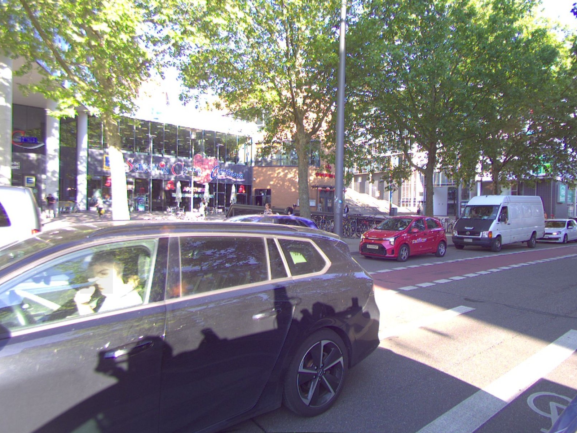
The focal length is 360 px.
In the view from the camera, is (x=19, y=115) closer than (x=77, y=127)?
No

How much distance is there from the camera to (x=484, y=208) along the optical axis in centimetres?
1681

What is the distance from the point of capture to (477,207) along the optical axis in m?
16.9

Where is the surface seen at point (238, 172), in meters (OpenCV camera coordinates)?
(-6.22, -5.39, 45.60)

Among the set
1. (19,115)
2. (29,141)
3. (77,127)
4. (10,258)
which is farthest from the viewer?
(19,115)

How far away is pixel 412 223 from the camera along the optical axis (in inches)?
468

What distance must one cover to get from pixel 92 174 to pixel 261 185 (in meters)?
18.7

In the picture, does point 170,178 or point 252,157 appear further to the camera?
point 252,157

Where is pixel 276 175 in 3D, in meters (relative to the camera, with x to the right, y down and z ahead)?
(-1.45, -4.96, 45.31)

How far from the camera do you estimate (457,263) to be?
426 inches

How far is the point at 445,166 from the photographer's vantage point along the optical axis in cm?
3440

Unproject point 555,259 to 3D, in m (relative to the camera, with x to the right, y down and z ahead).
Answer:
(9.11, 1.42, 11.82)

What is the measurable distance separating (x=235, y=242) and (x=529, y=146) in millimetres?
36496

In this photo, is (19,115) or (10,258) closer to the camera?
(10,258)

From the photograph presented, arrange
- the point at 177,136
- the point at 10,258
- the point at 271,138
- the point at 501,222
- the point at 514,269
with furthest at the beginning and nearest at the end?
1. the point at 177,136
2. the point at 271,138
3. the point at 501,222
4. the point at 514,269
5. the point at 10,258

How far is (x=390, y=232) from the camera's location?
1145cm

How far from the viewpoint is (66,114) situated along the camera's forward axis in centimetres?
1114

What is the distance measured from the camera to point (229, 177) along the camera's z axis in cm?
4496

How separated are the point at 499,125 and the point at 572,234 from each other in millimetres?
10721

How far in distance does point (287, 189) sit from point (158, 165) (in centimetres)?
1523

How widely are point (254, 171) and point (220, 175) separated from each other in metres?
4.61

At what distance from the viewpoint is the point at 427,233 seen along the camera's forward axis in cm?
1224

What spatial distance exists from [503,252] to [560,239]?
367 inches
